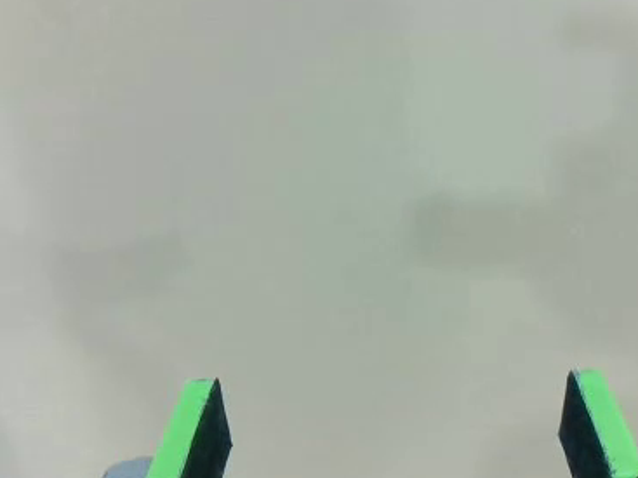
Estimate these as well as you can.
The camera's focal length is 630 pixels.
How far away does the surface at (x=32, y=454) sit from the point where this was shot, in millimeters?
About 461 mm.
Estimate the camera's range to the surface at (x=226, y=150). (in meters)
About 0.357 m.
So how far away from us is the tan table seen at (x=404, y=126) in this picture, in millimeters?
About 329 mm.
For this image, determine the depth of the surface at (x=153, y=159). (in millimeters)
About 371 mm.
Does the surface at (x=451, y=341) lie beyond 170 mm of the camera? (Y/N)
Y.
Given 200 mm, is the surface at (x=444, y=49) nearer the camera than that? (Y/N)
N.
